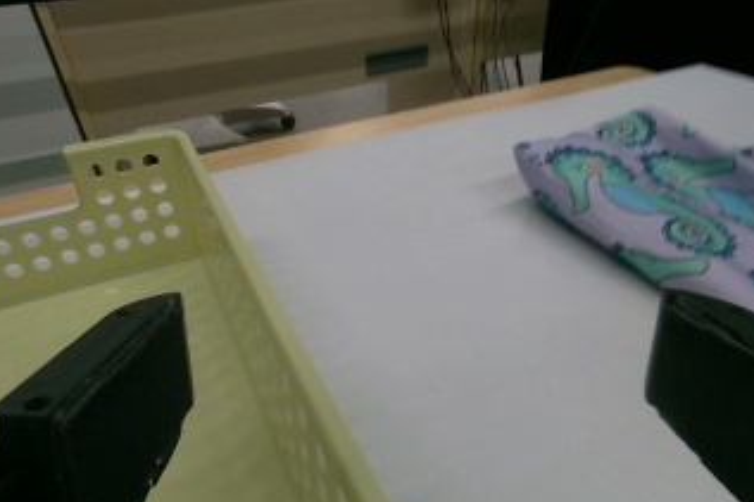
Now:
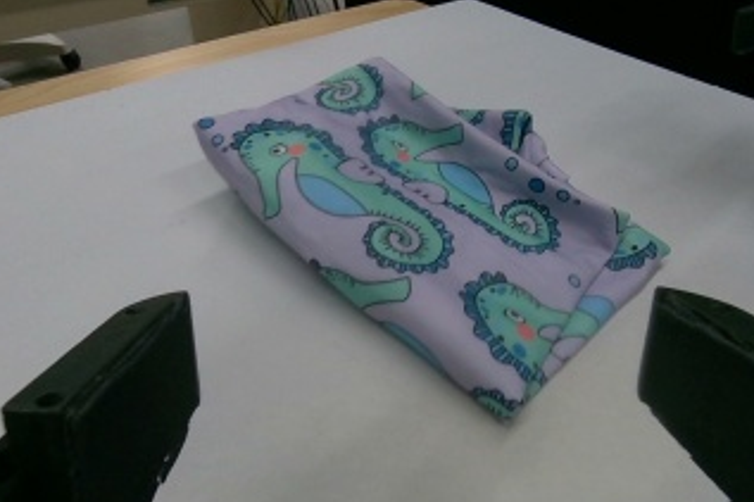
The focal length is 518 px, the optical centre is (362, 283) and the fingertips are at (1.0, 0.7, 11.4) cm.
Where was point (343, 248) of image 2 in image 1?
[645, 235]
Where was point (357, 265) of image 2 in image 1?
[659, 247]
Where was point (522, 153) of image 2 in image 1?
out of view
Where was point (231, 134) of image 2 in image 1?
[544, 154]
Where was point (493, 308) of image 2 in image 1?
out of view
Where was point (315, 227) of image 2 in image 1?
[619, 219]
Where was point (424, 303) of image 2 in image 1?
[720, 276]
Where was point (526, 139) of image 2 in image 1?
out of view
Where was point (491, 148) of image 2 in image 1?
out of view
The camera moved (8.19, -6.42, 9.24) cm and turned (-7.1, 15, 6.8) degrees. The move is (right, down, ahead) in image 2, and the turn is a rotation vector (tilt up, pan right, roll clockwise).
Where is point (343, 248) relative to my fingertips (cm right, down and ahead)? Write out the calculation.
Match in image 1: (645, 235)
Lens distortion: small
Without the rotation = (645, 235) rotated by (7.1, -15, -6.8) degrees = (482, 154)
Shift in x = 482 - 343 = 139 px
Pixels from centre = 482 - 362 = 120 px
Depth = (focal length × move right - pixels from centre × move ahead) / shift = (518 × 8.19 - 120 × 9.24) / 139 = (4242.42 - 1108.8) / 139 = 3133.62 / 139 = 22.5 cm
Right of the camera = (x - centre x) × depth / focal length = (343 - 362) × 22.5 / 518 = -0.8 cm
Down from the camera = (y - centre y) × depth / focal length = (248 - 283) × 22.5 / 518 = -1.5 cm
From the fingertips = (right, down, depth) - fingertips = (-0.8, -1.5, 22.5) - (1.0, 0.7, 11.4) = (-1.8, -2.2, 11.1) cm
If I closed now, would that point be between the fingertips? no
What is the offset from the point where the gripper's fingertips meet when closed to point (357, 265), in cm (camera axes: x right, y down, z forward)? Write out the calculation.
Match in image 1: (659, 247)
Lens distortion: small
Without the rotation = (659, 247) rotated by (7.1, -15, -6.8) degrees = (494, 164)
Shift in x = 494 - 357 = 137 px
Pixels from centre = 494 - 362 = 132 px
Depth = (focal length × move right - pixels from centre × move ahead) / shift = (518 × 8.19 - 132 × 9.24) / 137 = (4242.42 - 1219.68) / 137 = 3022.74 / 137 = 22.1 cm
Right of the camera = (x - centre x) × depth / focal length = (357 - 362) × 22.1 / 518 = -0.2 cm
Down from the camera = (y - centre y) × depth / focal length = (265 - 283) × 22.1 / 518 = -0.8 cm
From the fingertips = (right, down, depth) - fingertips = (-0.2, -0.8, 22.1) - (1.0, 0.7, 11.4) = (-1.2, -1.5, 10.7) cm
If I closed now, would that point be between the fingertips? no
